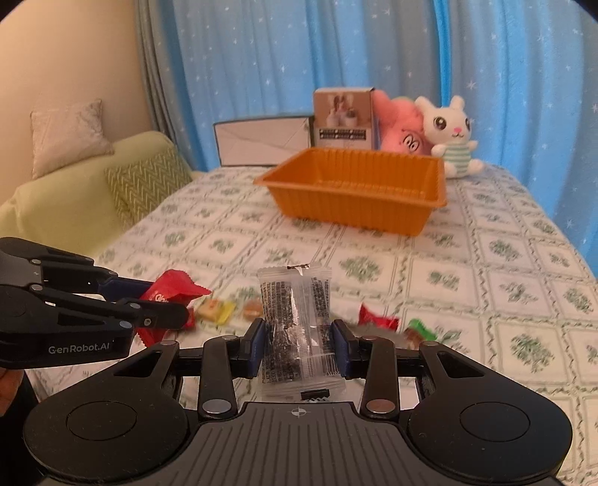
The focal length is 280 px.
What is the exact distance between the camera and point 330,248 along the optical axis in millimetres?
367

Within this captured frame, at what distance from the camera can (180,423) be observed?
49 mm

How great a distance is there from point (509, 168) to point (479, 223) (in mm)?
483

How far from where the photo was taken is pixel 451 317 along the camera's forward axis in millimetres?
246

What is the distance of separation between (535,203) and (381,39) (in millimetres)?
637

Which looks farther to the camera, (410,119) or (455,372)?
(410,119)

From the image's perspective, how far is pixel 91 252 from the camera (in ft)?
3.55

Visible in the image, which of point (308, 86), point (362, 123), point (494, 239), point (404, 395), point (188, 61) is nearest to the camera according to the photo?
point (404, 395)

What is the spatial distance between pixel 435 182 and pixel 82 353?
0.46m

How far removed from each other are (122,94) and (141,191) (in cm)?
75.4

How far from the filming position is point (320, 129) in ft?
1.99

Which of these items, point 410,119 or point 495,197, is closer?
point 495,197

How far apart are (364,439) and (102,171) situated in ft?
4.82

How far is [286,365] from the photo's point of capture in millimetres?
125

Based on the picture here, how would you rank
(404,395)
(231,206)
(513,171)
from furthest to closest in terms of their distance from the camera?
(513,171)
(231,206)
(404,395)

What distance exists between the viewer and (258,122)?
24.77 inches

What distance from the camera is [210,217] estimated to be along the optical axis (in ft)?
1.58

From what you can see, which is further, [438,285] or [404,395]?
[438,285]

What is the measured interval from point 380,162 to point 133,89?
163.7 cm

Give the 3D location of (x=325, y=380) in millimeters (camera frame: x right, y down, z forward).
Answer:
(13, 57, 121)

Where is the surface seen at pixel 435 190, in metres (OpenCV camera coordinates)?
(0.194, -0.097, 0.356)

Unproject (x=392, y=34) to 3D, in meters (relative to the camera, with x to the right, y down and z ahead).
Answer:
(0.275, -0.658, 0.591)

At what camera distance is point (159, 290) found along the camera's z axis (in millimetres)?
184
